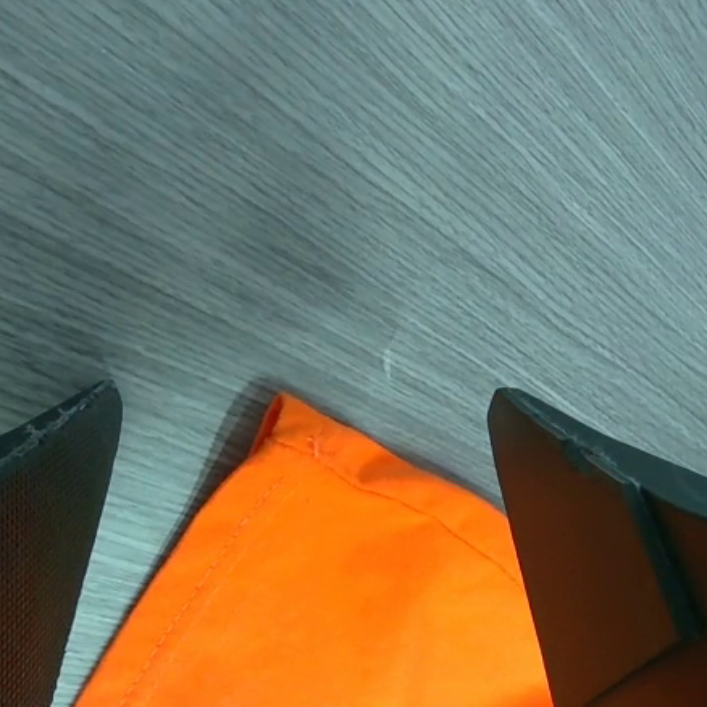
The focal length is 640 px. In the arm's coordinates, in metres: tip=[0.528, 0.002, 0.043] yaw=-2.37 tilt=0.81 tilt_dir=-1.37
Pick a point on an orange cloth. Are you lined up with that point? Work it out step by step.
Orange cloth: pixel (343, 578)
Spot straight below the gripper: (263, 372)
Error right in the picture: about 0.026 m
Error up in the picture: about -0.073 m
Picture right, in the arm's axes = (cos(yaw), sin(yaw)) = (cos(-2.37), sin(-2.37)) = (-0.717, -0.697)
Picture up, in the arm's axes = (-sin(yaw), cos(yaw)) = (0.697, -0.717)
Move = error right * picture right + error up * picture up = 0.026 * (-0.717, -0.697) + (-0.073) * (0.697, -0.717) = (-0.070, 0.034) m
Target = tip + move = (0.528, 0.002) + (-0.070, 0.034) = (0.458, 0.036) m
Distance to move = sqrt((-0.070)^2 + 0.034^2) = 0.078 m
Lined up (within 0.02 m)? 0.078 >= 0.02, so no
